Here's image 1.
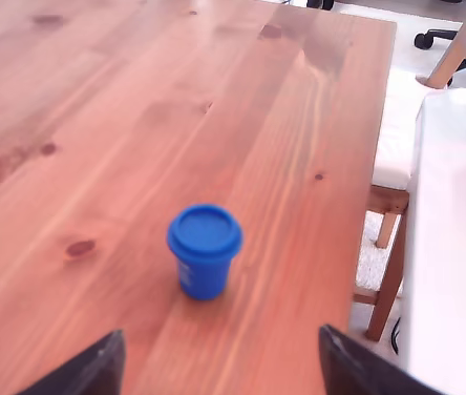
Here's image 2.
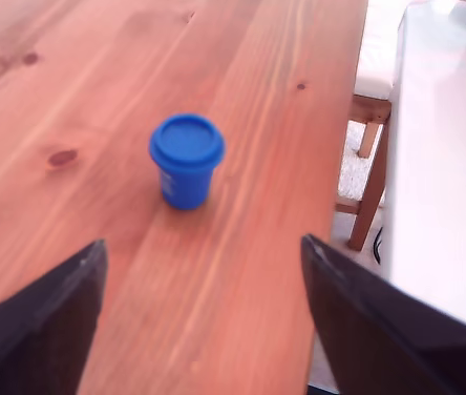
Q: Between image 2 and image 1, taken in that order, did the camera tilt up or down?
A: up
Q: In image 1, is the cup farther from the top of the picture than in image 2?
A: yes
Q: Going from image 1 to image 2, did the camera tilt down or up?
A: down
